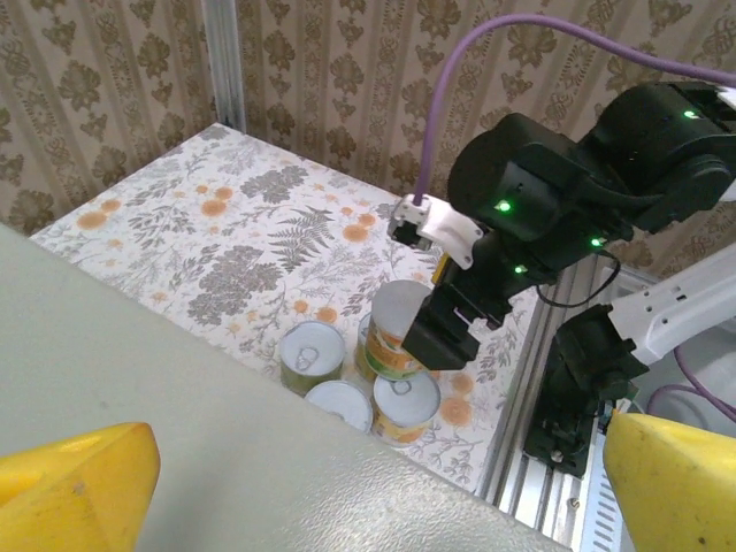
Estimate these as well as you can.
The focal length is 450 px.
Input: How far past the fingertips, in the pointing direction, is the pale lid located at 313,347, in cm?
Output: 35.9 centimetres
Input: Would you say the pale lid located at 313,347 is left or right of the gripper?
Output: Left
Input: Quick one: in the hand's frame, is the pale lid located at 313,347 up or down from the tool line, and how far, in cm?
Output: Down: 22.7 centimetres
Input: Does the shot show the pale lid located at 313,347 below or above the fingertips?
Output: Above
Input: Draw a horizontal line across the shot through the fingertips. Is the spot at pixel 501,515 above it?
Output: No
